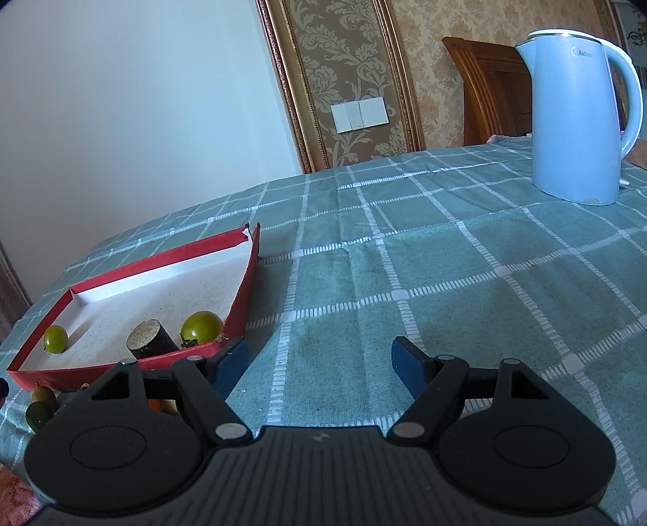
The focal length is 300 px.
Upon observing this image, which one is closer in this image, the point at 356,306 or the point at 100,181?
the point at 356,306

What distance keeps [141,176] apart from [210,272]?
2.326ft

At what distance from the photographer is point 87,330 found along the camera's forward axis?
29.0 cm

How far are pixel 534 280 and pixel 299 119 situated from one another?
0.768 m

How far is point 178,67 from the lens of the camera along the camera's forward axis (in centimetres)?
69.6

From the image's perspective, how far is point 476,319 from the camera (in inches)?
7.31

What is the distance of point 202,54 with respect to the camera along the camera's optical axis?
0.699m

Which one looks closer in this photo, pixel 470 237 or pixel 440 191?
pixel 470 237

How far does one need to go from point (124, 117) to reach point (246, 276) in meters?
0.866

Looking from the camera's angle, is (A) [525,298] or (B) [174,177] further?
(B) [174,177]

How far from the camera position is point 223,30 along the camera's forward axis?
67.9 cm

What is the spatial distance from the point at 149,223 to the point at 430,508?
807 mm

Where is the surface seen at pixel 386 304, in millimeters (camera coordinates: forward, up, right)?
(223, -26, 49)

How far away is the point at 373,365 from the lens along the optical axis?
0.177m

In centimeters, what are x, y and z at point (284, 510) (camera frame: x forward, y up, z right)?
(3.6, -3.7, -0.6)

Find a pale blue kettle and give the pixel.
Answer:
(578, 117)

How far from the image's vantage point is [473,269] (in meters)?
0.232

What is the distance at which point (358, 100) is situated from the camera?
2.662ft
